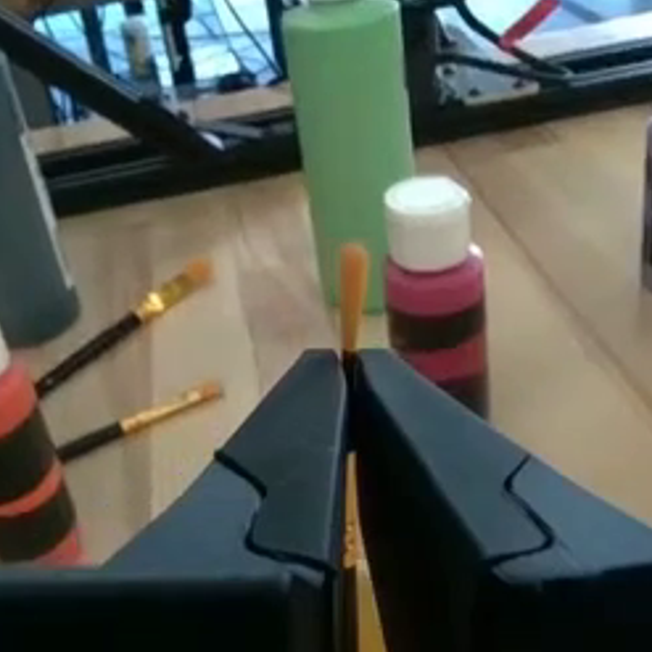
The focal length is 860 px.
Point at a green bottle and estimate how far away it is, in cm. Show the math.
Position in the image: (344, 40)
Endpoints: (299, 126), (407, 116)
Apparent size = √((407 − 299)² + (126 − 116)²) = 108 px
Real size ≈ 4.5 cm
Depth = focal length × real size / apparent size = 860 × 4.5 / 108 = 35.8 cm
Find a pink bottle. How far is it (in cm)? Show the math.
Position in the image: (436, 270)
Endpoints: (386, 299), (484, 297)
Apparent size = √((484 − 386)² + (299 − 297)²) = 98 px
Real size ≈ 3.2 cm
Depth = focal length × real size / apparent size = 860 × 3.2 / 98 = 28.1 cm
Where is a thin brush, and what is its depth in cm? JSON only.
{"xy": [178, 289], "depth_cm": 43.4}
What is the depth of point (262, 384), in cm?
36.3
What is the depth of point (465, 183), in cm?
49.6
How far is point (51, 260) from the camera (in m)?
0.41
